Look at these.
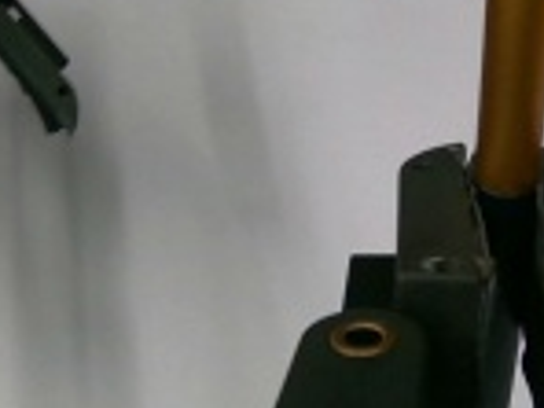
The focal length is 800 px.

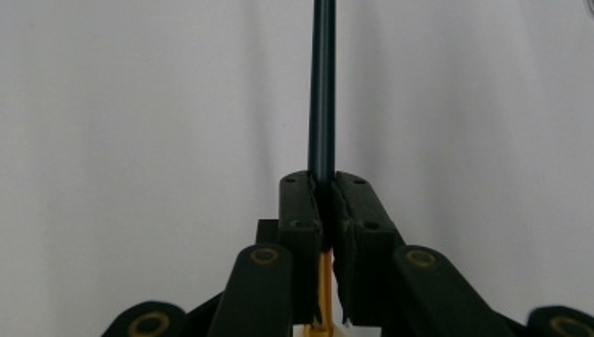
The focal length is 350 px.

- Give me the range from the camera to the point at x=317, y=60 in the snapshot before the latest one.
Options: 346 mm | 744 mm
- 346 mm
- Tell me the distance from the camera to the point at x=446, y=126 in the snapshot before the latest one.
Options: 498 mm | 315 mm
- 315 mm
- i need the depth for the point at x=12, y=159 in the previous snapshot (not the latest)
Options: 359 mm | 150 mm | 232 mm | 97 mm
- 359 mm
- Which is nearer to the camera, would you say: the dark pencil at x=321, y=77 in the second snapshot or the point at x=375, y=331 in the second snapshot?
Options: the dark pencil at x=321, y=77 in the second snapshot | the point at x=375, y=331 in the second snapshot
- the dark pencil at x=321, y=77 in the second snapshot
